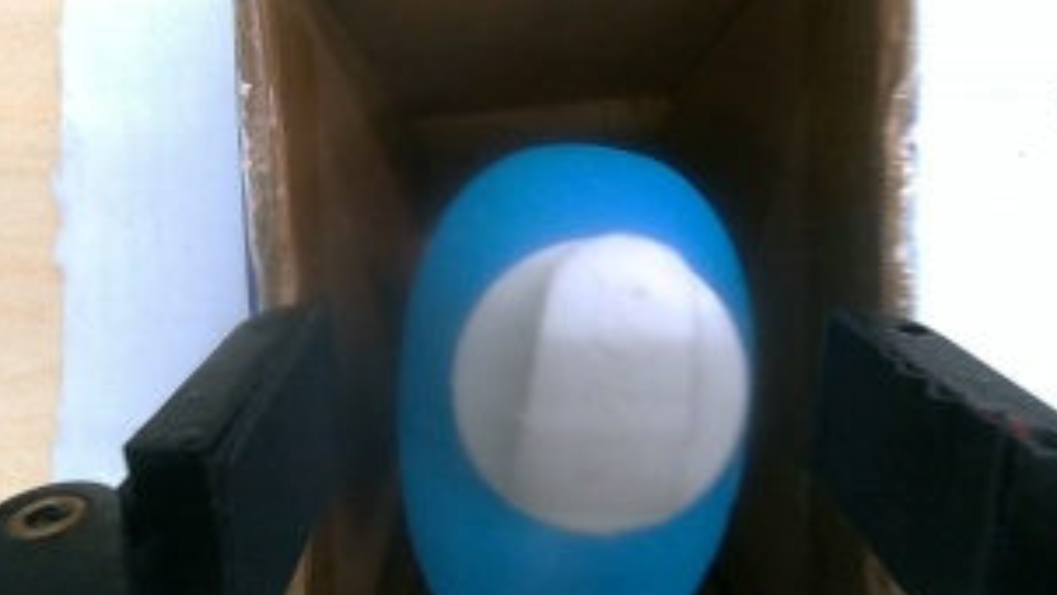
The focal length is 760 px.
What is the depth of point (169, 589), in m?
0.067
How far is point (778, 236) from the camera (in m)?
0.152
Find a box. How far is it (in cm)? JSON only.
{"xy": [663, 19], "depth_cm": 18.0}
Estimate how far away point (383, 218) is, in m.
0.194
